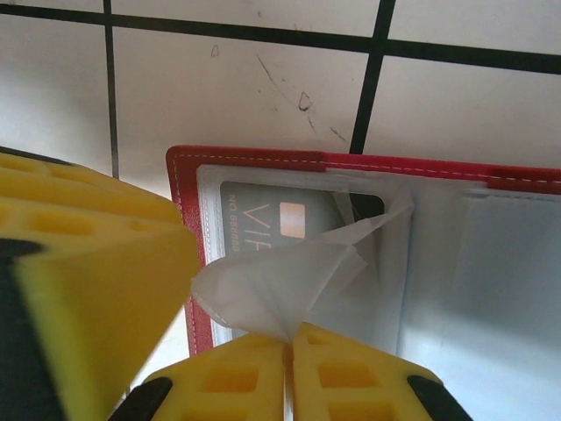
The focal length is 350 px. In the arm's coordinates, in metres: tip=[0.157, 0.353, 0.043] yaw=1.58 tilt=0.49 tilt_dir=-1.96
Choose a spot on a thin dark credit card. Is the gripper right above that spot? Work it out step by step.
Thin dark credit card: at (264, 217)
Going straight down, the gripper lands at: (314, 306)
Gap right in the image ≈ -0.018 m
Gap up in the image ≈ 0.027 m
Image right, in the arm's axes = (cos(yaw), sin(yaw)) = (cos(1.58), sin(1.58)) = (-0.009, 1.000)
Image up, in the arm's axes = (-sin(yaw), cos(yaw)) = (-1.000, -0.009)
Move = gap right · image right + gap up · image up = -0.018 · (-0.009, 1.000) + 0.027 · (-1.000, -0.009) = (-0.027, -0.018) m
New position = tip + move = (0.157, 0.353) + (-0.027, -0.018) = (0.130, 0.335) m
Length of the move = √((-0.027)² + (-0.018)²) = 0.032 m
Lined up (within 0.02 m)? 0.032 ≥ 0.02, so no
